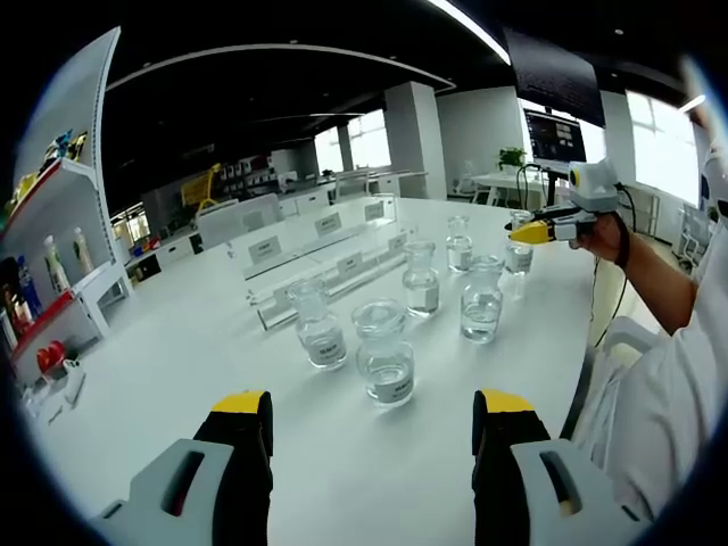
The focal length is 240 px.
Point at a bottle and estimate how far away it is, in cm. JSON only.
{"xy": [385, 358], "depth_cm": 17.0}
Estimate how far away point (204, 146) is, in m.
3.873
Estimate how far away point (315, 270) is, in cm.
36.7
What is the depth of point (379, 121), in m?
4.559
